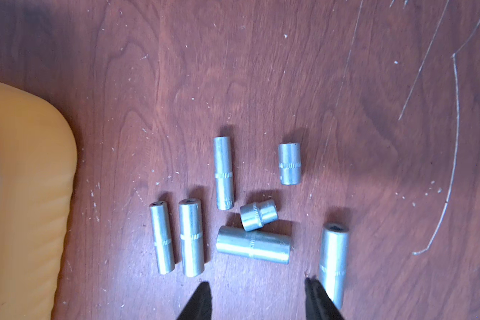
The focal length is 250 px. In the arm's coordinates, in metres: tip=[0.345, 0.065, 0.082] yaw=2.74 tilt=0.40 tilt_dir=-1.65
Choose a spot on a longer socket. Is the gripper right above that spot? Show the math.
Longer socket: pixel (221, 143)
Going straight down, the gripper lands at: (278, 234)
Gap right in the image ≈ -0.037 m
Gap up in the image ≈ 0.054 m
Image right, in the arm's axes = (cos(yaw), sin(yaw)) = (cos(2.74), sin(2.74)) = (-0.920, 0.391)
Image up, in the arm's axes = (-sin(yaw), cos(yaw)) = (-0.391, -0.920)
Move = gap right × image right + gap up × image up = -0.037 × (-0.920, 0.391) + 0.054 × (-0.391, -0.920) = (0.013, -0.064) m
Goal = tip + move = (0.345, 0.065) + (0.013, -0.064) = (0.358, 0.001) m
Length of the move = √(0.013² + (-0.064)²) = 0.065 m
Lined up (within 0.02 m)? 0.065 ≥ 0.02, so no
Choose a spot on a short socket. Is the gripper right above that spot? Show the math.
Short socket: pixel (257, 214)
Going straight down, the gripper lands at: (278, 234)
Gap right in the image ≈ -0.013 m
Gap up in the image ≈ 0.013 m
Image right, in the arm's axes = (cos(yaw), sin(yaw)) = (cos(2.74), sin(2.74)) = (-0.920, 0.391)
Image up, in the arm's axes = (-sin(yaw), cos(yaw)) = (-0.391, -0.920)
Move = gap right × image right + gap up × image up = -0.013 × (-0.920, 0.391) + 0.013 × (-0.391, -0.920) = (0.007, -0.017) m
Goal = tip + move = (0.345, 0.065) + (0.007, -0.017) = (0.352, 0.048) m
Length of the move = √(0.007² + (-0.017)²) = 0.018 m
Lined up (within 0.02 m)? 0.018 < 0.02, so yes
